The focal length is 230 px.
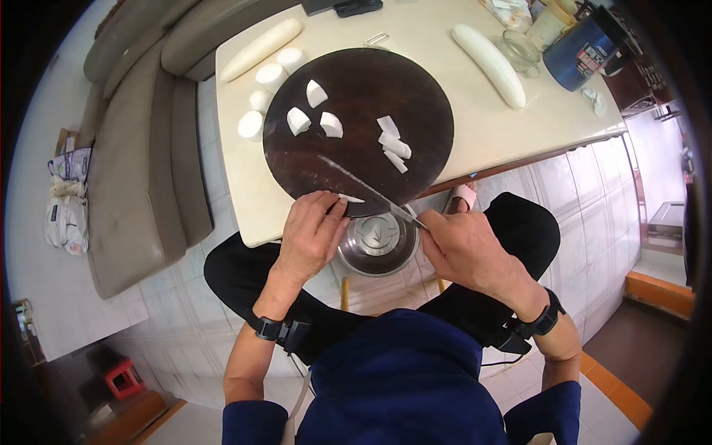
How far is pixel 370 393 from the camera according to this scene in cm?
23.3

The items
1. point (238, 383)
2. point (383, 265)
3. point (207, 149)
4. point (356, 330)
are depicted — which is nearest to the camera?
point (238, 383)

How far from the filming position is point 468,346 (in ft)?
1.102

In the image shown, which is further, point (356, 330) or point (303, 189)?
point (356, 330)

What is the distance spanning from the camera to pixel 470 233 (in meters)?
0.205

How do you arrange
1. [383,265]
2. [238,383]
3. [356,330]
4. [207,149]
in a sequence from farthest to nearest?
[207,149] > [383,265] > [356,330] > [238,383]

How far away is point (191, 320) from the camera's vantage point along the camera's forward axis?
1033mm

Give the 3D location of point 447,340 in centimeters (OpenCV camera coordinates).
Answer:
(15.6, 17.8, 33.1)

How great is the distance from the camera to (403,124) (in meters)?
0.312

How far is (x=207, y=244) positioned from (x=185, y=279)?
30.0 cm

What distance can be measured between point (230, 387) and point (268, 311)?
0.490ft

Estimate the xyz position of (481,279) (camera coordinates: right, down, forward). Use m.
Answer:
(0.130, 0.046, 0.205)

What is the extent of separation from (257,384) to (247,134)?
1.432 feet

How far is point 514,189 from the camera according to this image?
2.532ft

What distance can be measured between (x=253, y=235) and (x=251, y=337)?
7.40 inches

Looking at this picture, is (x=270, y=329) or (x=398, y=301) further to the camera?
(x=398, y=301)

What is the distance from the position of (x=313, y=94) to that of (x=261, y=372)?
0.448 meters

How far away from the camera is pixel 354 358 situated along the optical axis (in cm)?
34.0

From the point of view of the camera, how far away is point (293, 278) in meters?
0.316

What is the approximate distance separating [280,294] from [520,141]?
51.4cm

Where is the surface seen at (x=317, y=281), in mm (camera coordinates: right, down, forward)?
(-141, 176, 845)

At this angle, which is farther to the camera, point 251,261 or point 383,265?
point 383,265

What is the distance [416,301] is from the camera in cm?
83.0
